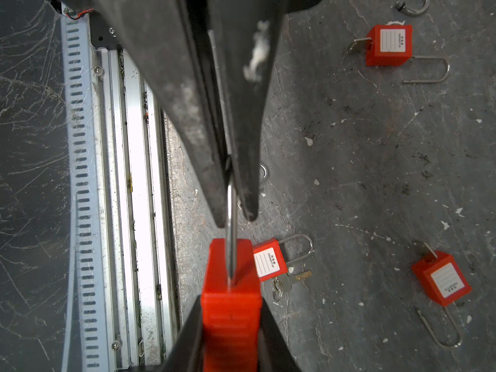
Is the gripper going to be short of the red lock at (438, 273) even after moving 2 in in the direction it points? yes
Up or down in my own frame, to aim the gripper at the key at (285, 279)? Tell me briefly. Move the gripper down.
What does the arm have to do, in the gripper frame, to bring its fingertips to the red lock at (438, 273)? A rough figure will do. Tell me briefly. Move 25 cm right, 11 cm down and 11 cm forward.
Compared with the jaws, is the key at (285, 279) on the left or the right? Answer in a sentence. For alignment with the key at (285, 279), the direction of travel is right.
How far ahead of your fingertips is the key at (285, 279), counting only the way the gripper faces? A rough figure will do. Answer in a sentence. In the pointing direction, the distance still to close between the jaws and the key at (285, 279) is 13 cm.
